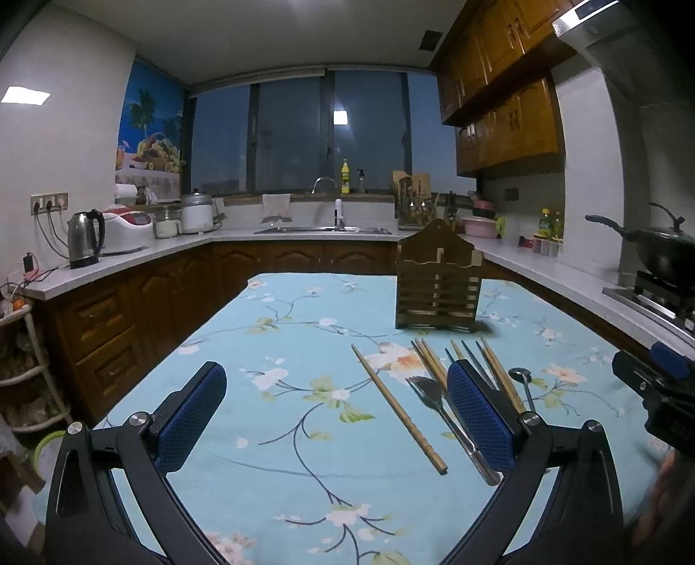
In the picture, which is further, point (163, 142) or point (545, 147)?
point (163, 142)

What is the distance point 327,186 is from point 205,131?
124.0cm

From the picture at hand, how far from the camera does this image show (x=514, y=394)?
0.237 meters

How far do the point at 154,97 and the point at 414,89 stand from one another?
203.9 centimetres

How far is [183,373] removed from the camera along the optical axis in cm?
28.0

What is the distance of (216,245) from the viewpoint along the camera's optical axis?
4.688 feet

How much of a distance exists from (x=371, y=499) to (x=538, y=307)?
0.565 meters

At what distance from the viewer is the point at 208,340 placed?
0.368 meters

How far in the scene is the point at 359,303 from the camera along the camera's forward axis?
0.536 metres

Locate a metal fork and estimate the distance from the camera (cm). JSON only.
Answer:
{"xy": [438, 406], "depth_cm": 24.2}

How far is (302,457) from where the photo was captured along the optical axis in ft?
0.603

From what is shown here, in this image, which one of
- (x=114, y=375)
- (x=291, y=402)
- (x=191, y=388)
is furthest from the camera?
(x=114, y=375)

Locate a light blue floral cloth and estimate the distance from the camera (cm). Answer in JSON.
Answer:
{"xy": [304, 322], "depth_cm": 44.5}

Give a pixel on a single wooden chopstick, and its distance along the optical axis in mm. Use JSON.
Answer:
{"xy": [398, 407], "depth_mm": 243}

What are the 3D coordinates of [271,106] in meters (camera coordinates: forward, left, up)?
(1.804, 0.518, 1.463)

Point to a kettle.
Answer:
(85, 239)

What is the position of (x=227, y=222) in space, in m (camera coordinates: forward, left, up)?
(1.896, 0.821, 0.481)

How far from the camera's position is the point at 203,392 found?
8.1 centimetres

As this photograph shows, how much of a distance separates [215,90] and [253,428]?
2.516 meters

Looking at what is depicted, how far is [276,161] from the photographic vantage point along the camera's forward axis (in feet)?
6.236

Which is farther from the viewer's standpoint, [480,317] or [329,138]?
[329,138]
